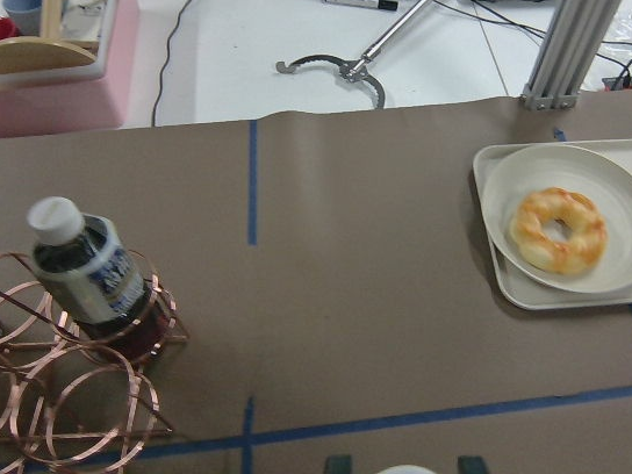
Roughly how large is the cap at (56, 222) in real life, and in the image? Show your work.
True size: about 3.4 cm
Opposite edges: (42, 200), (69, 240)
Apparent size = sqrt((69 - 42)^2 + (240 - 200)^2) = 48 px
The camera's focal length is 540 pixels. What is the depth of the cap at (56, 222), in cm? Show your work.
Distance = focal length * true size / apparent size = 540 * 3.4 / 48 = 38.2 cm
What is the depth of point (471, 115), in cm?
72.2
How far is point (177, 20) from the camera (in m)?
0.992
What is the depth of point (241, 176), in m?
0.659
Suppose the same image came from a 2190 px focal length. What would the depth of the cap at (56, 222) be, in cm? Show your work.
Distance = focal length * true size / apparent size = 2190 * 3.4 / 48 = 155.1 cm
